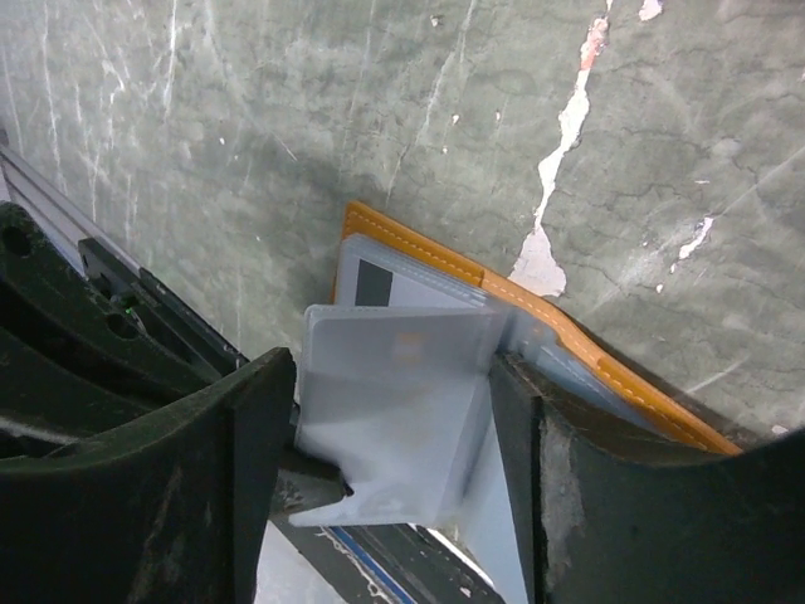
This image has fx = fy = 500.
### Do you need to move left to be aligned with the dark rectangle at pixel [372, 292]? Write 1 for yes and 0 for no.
1

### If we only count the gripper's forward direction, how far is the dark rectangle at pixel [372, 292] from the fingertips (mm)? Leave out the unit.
25

